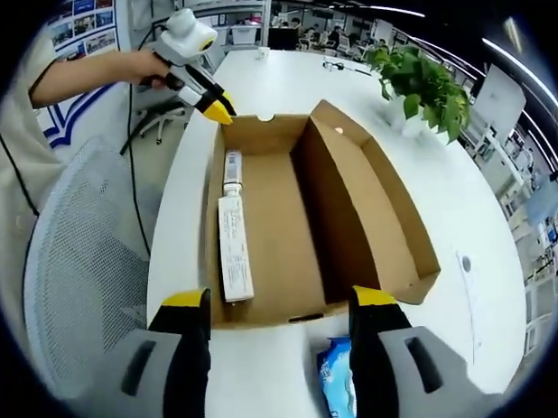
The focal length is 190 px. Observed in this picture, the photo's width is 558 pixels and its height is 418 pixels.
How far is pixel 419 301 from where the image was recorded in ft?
0.380

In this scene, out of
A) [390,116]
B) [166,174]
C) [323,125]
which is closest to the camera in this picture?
[323,125]

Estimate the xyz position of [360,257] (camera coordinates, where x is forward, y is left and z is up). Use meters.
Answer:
(0.182, -0.086, -0.051)

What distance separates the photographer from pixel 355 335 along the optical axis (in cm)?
7.3

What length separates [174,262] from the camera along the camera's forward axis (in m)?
0.231

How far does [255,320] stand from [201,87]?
323mm

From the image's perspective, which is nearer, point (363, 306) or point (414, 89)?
point (363, 306)

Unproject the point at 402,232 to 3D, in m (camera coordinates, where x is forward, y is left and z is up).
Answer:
(0.267, -0.205, -0.040)

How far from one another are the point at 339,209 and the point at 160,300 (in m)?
0.266

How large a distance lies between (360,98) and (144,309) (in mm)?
882

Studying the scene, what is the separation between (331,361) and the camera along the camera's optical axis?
0.481ft

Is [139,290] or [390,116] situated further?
[390,116]

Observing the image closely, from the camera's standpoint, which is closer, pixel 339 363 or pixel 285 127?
pixel 339 363

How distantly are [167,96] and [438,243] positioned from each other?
188.6 cm

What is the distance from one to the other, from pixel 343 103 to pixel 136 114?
2.205m

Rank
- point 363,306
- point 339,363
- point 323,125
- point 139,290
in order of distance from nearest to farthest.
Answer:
point 363,306, point 339,363, point 139,290, point 323,125

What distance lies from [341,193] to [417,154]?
42.0 cm

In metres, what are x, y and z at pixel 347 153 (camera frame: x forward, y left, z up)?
(0.292, -0.113, 0.093)

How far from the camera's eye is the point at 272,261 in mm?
244

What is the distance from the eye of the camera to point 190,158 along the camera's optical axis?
1.129 ft

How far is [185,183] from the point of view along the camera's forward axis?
0.308m

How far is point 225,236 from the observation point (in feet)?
0.630

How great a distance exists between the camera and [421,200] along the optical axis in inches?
13.10
